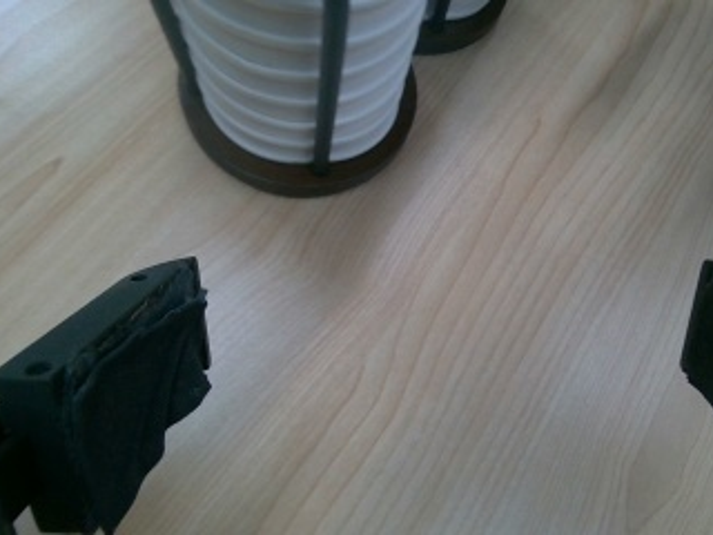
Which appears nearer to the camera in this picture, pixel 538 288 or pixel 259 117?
pixel 259 117

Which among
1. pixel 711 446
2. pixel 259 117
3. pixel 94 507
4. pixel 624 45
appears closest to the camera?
pixel 94 507

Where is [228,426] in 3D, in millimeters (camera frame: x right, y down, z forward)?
(-48, 60, 186)

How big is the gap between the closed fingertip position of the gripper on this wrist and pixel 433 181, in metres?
0.126

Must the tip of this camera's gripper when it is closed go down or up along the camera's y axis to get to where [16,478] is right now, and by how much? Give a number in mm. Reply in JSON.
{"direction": "down", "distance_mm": 23}

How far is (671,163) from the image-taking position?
248mm

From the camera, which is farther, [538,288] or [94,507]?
[538,288]

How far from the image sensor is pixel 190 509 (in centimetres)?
17.6

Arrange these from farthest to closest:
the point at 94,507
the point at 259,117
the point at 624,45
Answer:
the point at 624,45 > the point at 259,117 > the point at 94,507

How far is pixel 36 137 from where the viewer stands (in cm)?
21.3

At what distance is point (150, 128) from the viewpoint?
0.721 ft

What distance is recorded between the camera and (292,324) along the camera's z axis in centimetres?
20.0

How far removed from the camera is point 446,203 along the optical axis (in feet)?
0.737

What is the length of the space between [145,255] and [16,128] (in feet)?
0.259

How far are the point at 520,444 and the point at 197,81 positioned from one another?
7.67 inches

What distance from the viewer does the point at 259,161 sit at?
207 millimetres

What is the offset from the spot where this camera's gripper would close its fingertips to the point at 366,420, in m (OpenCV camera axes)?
(-0.014, 0.058, 0.081)

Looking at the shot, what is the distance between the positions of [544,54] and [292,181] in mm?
163

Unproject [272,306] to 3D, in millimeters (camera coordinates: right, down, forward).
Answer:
(-34, 16, 202)

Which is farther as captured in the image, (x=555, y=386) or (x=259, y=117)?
(x=555, y=386)

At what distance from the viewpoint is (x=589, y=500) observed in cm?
19.1

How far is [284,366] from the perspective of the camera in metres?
0.195

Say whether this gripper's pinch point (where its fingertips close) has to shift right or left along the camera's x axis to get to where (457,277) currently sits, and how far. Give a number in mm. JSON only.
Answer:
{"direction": "right", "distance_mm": 27}

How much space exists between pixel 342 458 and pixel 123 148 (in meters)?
0.159

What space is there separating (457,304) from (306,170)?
0.087 metres

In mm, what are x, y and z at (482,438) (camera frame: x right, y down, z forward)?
(52, 70, 194)

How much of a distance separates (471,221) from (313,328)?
0.088 m
